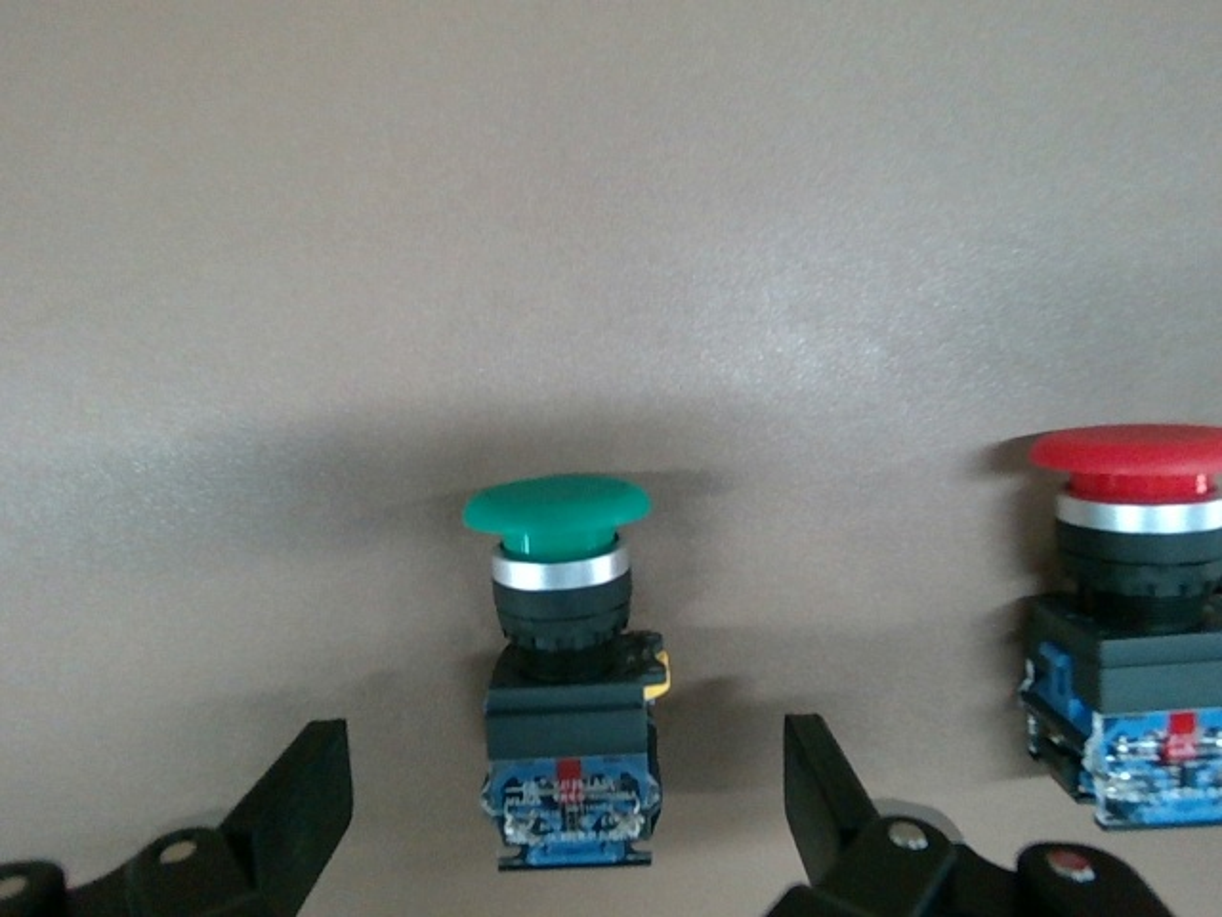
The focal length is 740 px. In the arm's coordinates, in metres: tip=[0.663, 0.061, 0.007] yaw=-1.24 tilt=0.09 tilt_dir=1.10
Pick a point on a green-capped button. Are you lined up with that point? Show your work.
Green-capped button: at (562, 516)
Going straight down, the gripper lands at: (566, 730)
Offset right in the image ~ 0.002 m
Offset up in the image ~ 0.050 m
Image right, in the arm's axes = (cos(yaw), sin(yaw)) = (cos(-1.24), sin(-1.24)) = (0.325, -0.946)
Image up, in the arm's axes = (-sin(yaw), cos(yaw)) = (0.946, 0.325)
Move = offset right * image right + offset up * image up = 0.002 * (0.325, -0.946) + 0.050 * (0.946, 0.325) = (0.048, 0.014) m
New position = tip + move = (0.663, 0.061) + (0.048, 0.014) = (0.711, 0.075) m
Distance to move = sqrt(0.048**2 + 0.014**2) = 0.050 m
Lined up (within 0.02 m)? 0.050 >= 0.02, so no
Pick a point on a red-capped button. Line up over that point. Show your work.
Red-capped button: at (1131, 463)
Going straight down, the gripper lands at: (566, 730)
Offset right in the image ~ 0.111 m
Offset up in the image ~ 0.059 m
Image right, in the arm's axes = (cos(yaw), sin(yaw)) = (cos(-1.24), sin(-1.24)) = (0.325, -0.946)
Image up, in the arm's axes = (-sin(yaw), cos(yaw)) = (0.946, 0.325)
Move = offset right * image right + offset up * image up = 0.111 * (0.325, -0.946) + 0.059 * (0.946, 0.325) = (0.092, -0.086) m
New position = tip + move = (0.663, 0.061) + (0.092, -0.086) = (0.755, -0.025) m
Distance to move = sqrt(0.092**2 + (-0.086)**2) = 0.126 m
Lined up before the move (within 0.02 m)? 0.126 >= 0.02, so no
